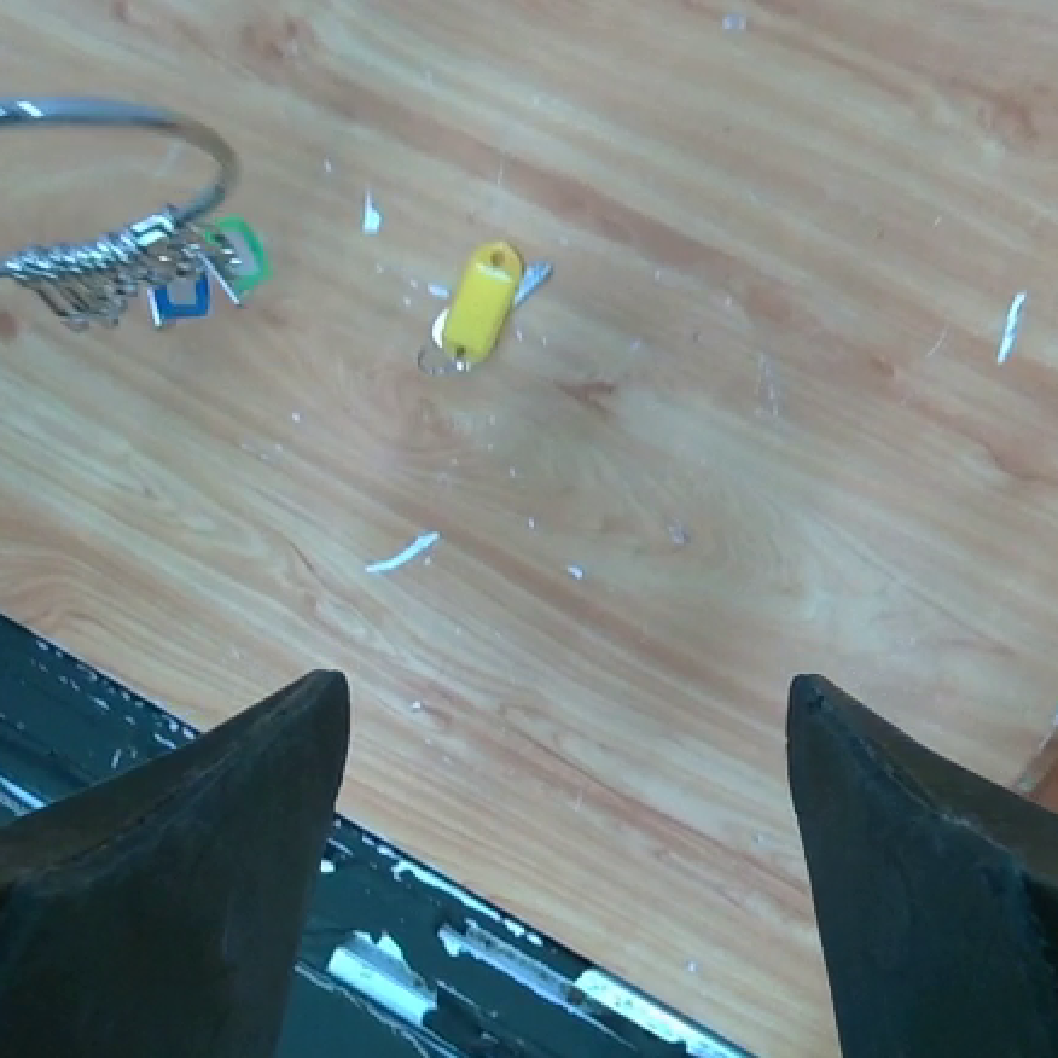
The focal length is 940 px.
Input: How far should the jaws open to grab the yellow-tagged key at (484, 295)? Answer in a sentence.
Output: From the image, the width of the yellow-tagged key at (484, 295) is estimated at 2 cm.
